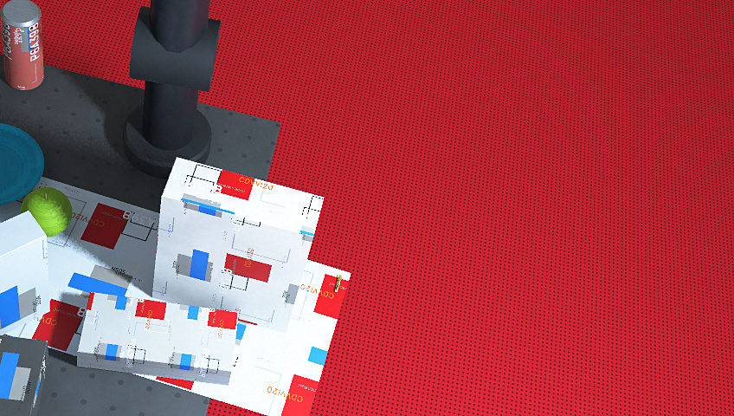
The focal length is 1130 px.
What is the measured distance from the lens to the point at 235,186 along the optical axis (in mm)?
1306

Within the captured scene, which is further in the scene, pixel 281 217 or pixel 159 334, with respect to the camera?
pixel 159 334

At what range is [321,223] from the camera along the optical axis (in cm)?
233.7

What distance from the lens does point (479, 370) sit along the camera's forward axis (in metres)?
2.206

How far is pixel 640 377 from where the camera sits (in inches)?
89.44

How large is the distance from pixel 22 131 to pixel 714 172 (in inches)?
66.46

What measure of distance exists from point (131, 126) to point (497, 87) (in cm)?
128.3

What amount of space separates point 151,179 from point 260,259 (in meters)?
0.297

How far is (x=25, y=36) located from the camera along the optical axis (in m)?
1.521

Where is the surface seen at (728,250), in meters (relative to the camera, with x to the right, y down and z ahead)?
(0.801, 0.093, 2.516)

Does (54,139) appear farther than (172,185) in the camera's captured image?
Yes

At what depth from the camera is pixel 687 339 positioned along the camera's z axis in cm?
235.0

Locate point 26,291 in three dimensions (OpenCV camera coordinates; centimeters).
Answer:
(-40.3, 9.9, 134.2)

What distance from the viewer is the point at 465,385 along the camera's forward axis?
218.1 cm

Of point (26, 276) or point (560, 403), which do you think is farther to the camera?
point (560, 403)

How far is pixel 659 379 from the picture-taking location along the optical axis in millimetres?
2278

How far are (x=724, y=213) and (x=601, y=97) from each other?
400mm

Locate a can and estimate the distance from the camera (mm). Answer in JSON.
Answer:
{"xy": [22, 43], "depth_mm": 1530}
